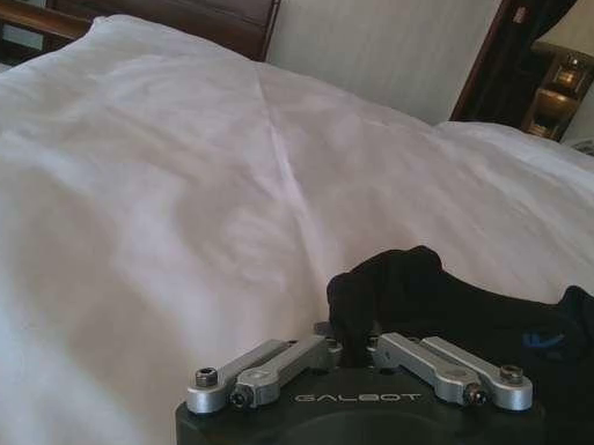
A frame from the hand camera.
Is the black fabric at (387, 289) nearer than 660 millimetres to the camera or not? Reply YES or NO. YES
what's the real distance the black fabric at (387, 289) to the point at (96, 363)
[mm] Roughly 158 millimetres
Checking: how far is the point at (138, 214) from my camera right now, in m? Roughly 0.279 metres
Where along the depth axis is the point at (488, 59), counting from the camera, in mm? Roughly 3230 millimetres
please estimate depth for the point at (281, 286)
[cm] Roughly 24.9 centimetres
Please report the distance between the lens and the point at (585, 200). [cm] Roughly 87.8 centimetres
